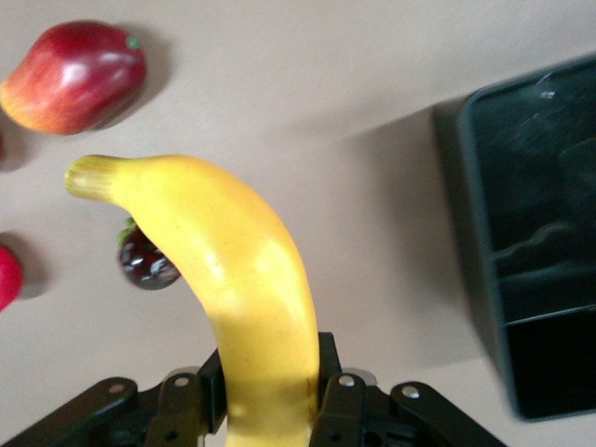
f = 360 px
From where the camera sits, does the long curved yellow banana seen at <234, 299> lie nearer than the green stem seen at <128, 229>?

Yep

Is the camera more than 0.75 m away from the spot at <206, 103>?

Nope

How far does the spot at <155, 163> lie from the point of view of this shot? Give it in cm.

About 12.1 cm

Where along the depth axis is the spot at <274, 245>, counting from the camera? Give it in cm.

About 11.7 cm

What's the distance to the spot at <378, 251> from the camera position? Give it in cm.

About 33.7 cm

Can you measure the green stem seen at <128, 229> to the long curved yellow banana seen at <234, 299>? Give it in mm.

About 239 mm

